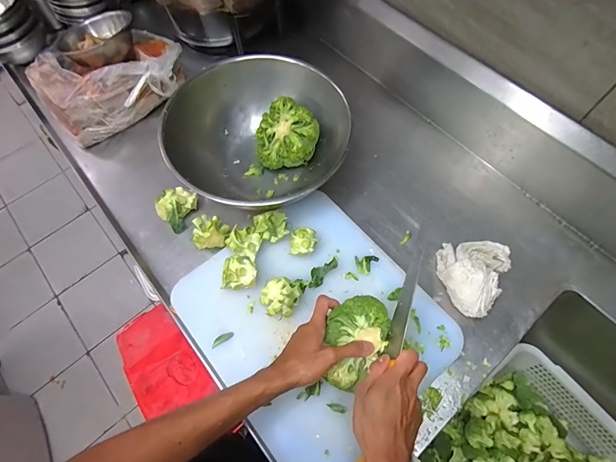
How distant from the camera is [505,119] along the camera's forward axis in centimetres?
64.0

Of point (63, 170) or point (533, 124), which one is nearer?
point (533, 124)

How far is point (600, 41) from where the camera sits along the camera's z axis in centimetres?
49.1

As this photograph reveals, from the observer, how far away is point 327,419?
1.689ft

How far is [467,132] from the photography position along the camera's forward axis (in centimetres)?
74.4

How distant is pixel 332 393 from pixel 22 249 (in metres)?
1.747

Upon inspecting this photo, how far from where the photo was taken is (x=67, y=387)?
137.0 centimetres

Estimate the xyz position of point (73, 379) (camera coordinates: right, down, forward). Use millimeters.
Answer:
(-934, 590, 1382)

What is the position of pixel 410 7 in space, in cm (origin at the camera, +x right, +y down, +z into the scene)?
(20.4, -44.6, 69.2)

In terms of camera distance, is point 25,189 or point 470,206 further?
point 25,189

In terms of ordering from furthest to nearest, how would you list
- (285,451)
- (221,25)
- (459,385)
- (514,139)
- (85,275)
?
(85,275) → (221,25) → (514,139) → (459,385) → (285,451)

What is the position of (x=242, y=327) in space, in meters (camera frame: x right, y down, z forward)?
(-0.108, 0.159, 0.573)

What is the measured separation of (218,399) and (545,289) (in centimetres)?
58.3

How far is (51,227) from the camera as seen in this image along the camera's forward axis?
1.658m

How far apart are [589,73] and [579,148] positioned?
117 millimetres

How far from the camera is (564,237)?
2.148ft

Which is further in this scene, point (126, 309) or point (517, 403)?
point (126, 309)

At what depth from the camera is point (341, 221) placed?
2.147 ft

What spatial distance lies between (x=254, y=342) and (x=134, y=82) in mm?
582

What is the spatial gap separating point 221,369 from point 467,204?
556mm

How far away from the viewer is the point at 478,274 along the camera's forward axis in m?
0.582

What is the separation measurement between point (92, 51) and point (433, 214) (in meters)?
0.770

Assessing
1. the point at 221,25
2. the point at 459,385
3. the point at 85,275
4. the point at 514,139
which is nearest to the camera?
the point at 459,385
